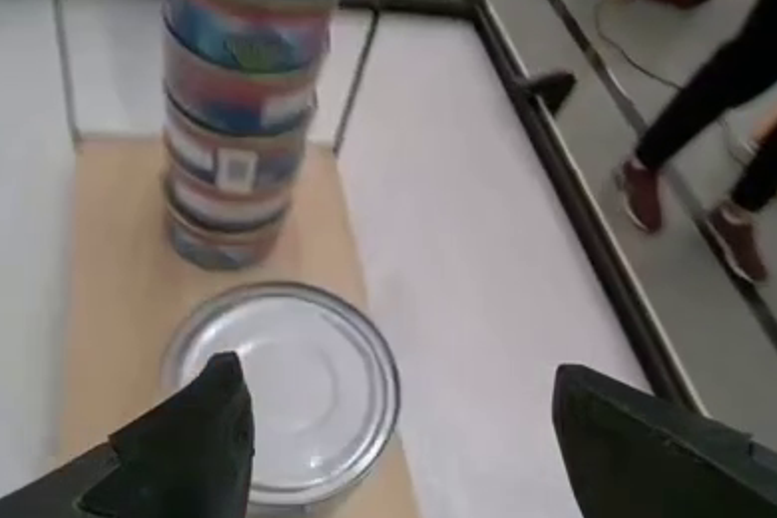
> How far is the fingertip position from the silver lid at [283, 383]?
[1] 6 cm [2] 60 cm [3] 28 cm [4] 13 cm
[4] 13 cm
